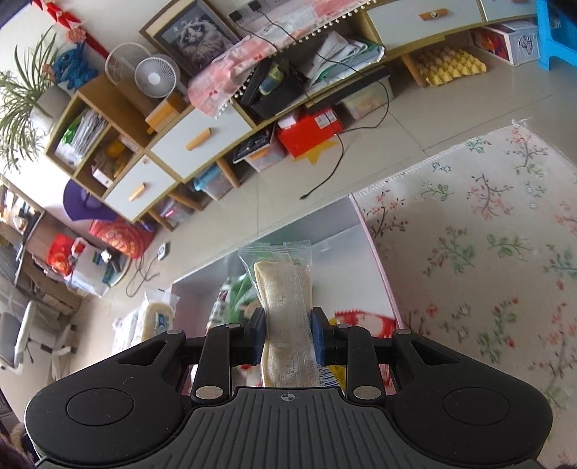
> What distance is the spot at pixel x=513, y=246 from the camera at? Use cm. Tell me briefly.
It's roughly 17.0 centimeters from the lens.
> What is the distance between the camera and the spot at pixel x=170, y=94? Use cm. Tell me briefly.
Looks like 78.2 centimeters.
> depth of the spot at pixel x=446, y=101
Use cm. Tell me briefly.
The depth is 70.5 centimeters.
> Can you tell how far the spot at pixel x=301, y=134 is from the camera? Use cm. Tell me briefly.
Approximately 91.0 centimeters.
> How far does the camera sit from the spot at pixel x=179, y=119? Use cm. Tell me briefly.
Around 80.5 centimeters.
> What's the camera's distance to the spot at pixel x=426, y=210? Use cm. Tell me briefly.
23.7 centimeters or so.
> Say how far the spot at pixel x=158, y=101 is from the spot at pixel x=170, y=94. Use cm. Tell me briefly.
roughly 11.2 centimeters
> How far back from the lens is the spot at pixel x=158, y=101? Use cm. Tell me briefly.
It's about 84.9 centimeters away.
